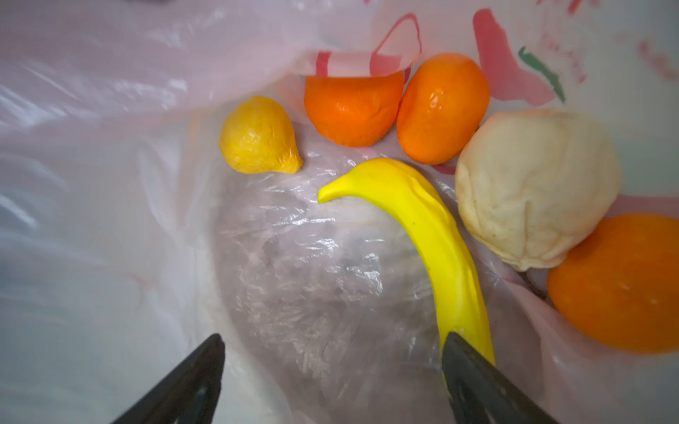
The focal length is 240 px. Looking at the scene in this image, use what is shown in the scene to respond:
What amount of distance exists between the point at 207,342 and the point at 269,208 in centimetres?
11.9

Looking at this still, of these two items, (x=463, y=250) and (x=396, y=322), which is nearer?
(x=463, y=250)

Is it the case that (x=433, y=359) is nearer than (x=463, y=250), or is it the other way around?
(x=463, y=250)

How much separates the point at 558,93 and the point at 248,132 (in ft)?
0.747

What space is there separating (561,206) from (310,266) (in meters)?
0.144

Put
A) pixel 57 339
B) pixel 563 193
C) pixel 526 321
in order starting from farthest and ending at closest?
pixel 57 339
pixel 526 321
pixel 563 193

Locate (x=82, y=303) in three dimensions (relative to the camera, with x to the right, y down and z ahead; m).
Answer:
(-0.218, 0.075, 0.206)

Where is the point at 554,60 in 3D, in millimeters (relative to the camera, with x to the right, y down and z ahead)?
(171, -109, 184)

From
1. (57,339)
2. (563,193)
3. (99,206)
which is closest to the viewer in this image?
(563,193)

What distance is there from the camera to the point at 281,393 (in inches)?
6.09

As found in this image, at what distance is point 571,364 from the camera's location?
131 mm

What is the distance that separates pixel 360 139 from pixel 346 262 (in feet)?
0.269

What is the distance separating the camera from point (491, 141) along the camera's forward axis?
121 millimetres

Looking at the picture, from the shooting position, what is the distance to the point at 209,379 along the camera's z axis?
8.2 centimetres

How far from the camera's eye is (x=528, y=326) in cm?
14.0

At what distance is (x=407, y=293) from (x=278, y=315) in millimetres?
91

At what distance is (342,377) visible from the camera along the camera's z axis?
15.1 centimetres

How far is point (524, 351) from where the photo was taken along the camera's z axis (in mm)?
137

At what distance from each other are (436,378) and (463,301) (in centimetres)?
6.0

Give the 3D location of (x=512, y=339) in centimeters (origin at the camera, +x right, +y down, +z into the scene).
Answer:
(10.6, 7.1, 14.0)

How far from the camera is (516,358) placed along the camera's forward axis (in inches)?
5.40

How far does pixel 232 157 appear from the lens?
16.4 centimetres

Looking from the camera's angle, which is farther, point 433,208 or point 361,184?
point 361,184
